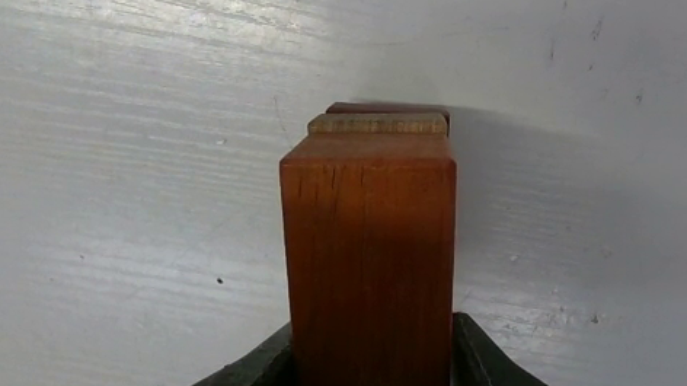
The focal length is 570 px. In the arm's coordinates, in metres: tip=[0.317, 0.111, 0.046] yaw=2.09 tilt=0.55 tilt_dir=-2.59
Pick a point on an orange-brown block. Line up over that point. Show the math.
Orange-brown block: at (368, 182)
Spot straight below the gripper: (383, 325)
Offset right in the picture ≈ 0.001 m
Offset up in the picture ≈ 0.046 m
Picture right, in the arm's axes = (cos(yaw), sin(yaw)) = (cos(2.09), sin(2.09)) = (-0.496, 0.868)
Picture up, in the arm's axes = (-sin(yaw), cos(yaw)) = (-0.868, -0.496)
Move = offset right × picture right + offset up × picture up = 0.001 × (-0.496, 0.868) + 0.046 × (-0.868, -0.496) = (-0.040, -0.022) m
Target = tip + move = (0.317, 0.111) + (-0.040, -0.022) = (0.277, 0.089) m
Distance to move = √((-0.040)² + (-0.022)²) = 0.046 m
Lined up before the move (within 0.02 m)? 0.046 ≥ 0.02, so no
